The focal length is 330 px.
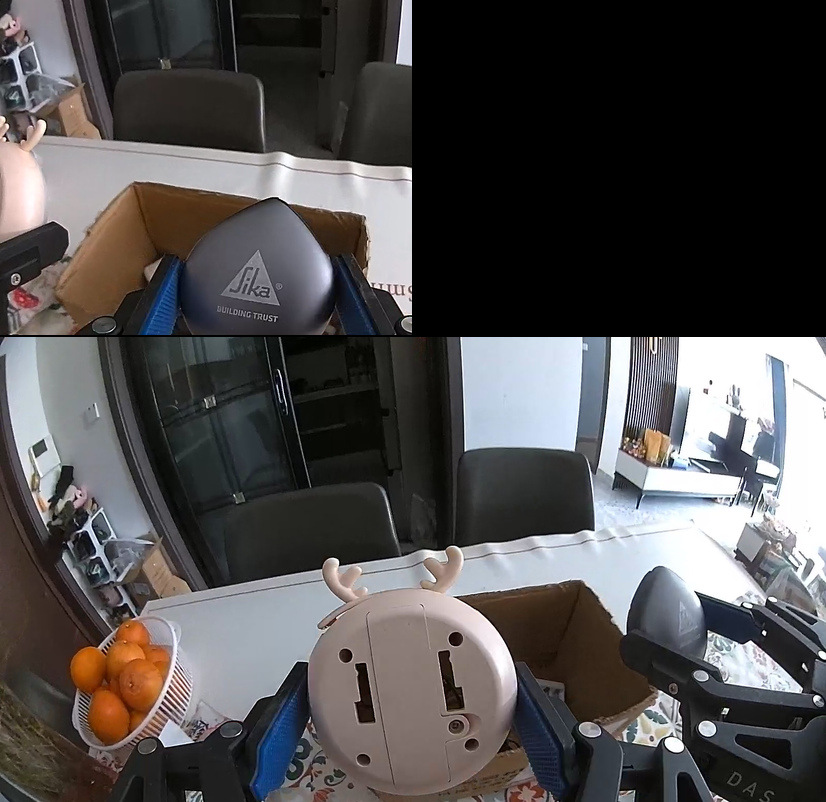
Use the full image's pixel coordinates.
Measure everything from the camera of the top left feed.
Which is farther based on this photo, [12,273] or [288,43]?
[288,43]

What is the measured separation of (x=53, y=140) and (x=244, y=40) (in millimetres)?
2857

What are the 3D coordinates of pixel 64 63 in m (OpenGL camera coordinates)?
(-0.827, 0.588, -1.722)

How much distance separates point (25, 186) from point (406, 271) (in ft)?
1.389

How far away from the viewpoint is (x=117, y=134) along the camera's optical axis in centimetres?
77.9

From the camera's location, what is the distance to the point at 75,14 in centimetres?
151.8

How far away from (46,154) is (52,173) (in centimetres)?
10.0

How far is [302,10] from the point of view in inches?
112.79

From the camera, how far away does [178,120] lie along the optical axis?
0.702 m

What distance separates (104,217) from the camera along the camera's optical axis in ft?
0.994

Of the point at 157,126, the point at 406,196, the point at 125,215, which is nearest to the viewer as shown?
the point at 125,215

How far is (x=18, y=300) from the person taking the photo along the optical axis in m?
0.359

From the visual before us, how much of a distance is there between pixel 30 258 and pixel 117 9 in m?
1.696

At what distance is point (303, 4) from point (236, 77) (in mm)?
2739

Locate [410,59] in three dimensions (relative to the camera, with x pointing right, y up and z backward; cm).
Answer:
(80.2, 44.7, -108.8)

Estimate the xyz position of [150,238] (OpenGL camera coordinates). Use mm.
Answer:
(-67, -83, -385)

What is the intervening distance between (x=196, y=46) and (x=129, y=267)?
1.364 metres

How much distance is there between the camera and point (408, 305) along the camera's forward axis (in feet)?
1.042

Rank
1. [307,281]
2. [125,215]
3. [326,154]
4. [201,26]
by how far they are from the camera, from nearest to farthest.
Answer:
[307,281], [125,215], [201,26], [326,154]

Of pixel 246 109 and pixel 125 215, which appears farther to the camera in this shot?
pixel 246 109

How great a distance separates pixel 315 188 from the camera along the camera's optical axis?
0.514m

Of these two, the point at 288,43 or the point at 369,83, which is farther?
the point at 288,43

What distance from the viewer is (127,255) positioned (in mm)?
342
